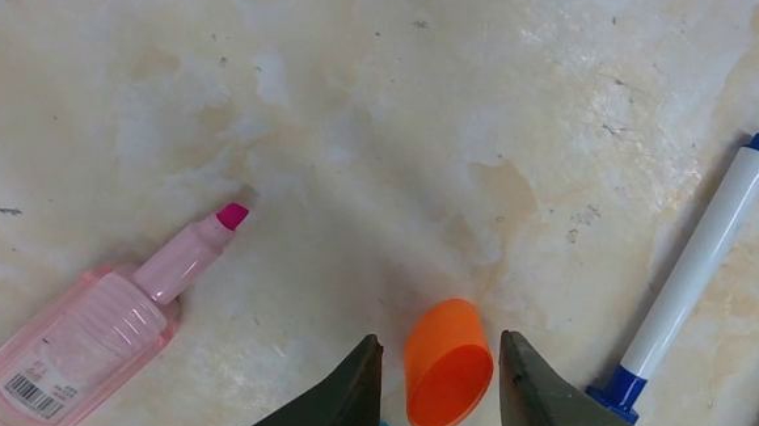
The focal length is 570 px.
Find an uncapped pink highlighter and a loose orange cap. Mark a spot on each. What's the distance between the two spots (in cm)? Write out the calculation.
Uncapped pink highlighter: at (96, 338), depth ≈ 13.8 cm
Loose orange cap: at (448, 365), depth ≈ 13.1 cm
Gap across the image ≈ 8.7 cm
Depth gap = 13.8 - 13.1 = 0.7 cm
Distance = √(gap across the image² + depth gap²) = √(8.7² + 0.7²) = 8.7 cm
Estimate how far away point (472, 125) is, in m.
0.144
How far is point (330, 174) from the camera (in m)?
0.145
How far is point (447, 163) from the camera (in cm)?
14.6
